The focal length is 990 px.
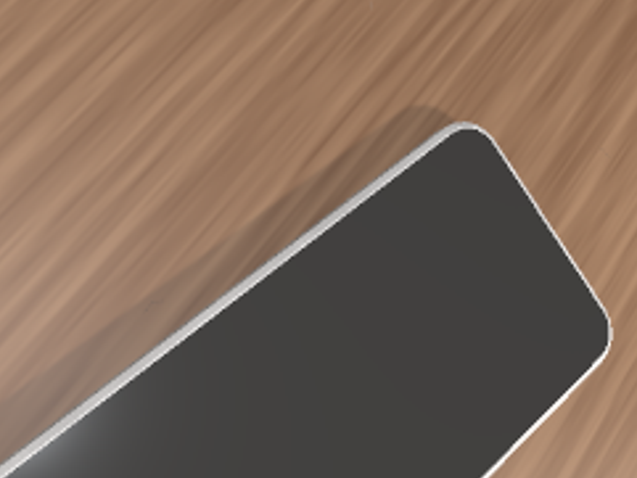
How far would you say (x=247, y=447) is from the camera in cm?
21.8

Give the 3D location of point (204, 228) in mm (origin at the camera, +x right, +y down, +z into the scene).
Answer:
(-26, -2, 229)

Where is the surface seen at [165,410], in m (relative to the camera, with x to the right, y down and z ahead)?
(-0.032, 0.036, 0.212)

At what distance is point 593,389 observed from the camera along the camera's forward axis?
10.44 inches

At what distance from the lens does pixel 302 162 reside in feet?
0.791

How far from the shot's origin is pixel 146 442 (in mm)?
210

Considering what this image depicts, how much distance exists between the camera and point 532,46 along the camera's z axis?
273 millimetres

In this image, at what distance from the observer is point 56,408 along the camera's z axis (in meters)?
0.212

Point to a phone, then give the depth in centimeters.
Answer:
[286,434], 22.2 centimeters

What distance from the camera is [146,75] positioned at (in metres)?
0.229

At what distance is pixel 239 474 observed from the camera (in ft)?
0.710
